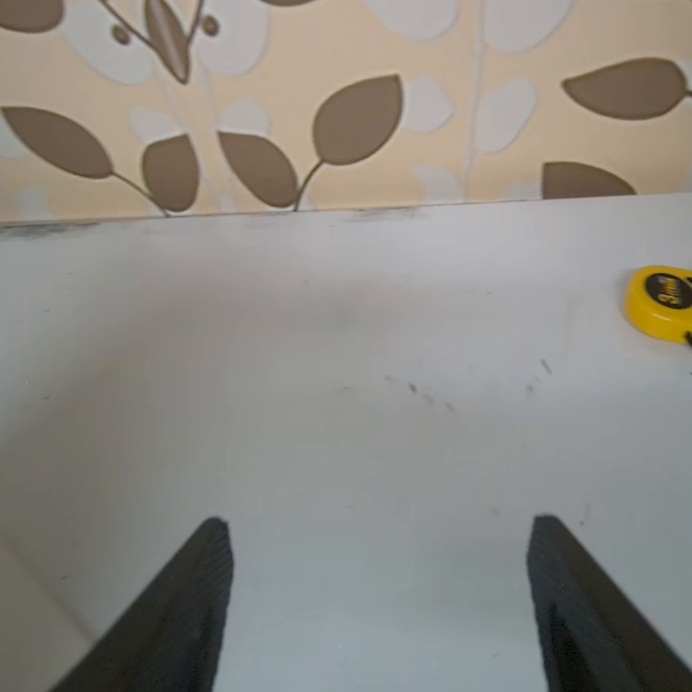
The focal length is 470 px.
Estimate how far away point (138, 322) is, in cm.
41.8
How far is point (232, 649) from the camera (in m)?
0.24
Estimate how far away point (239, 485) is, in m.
0.30
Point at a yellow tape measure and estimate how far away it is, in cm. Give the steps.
Location: (667, 303)
Endpoints: (666, 340), (677, 268)
Apparent span = √((677 − 666)² + (340 − 268)²) = 73 px
Physical span ≈ 5.3 cm
Distance = focal length × physical span / apparent span = 470 × 5.3 / 73 = 34.1 cm
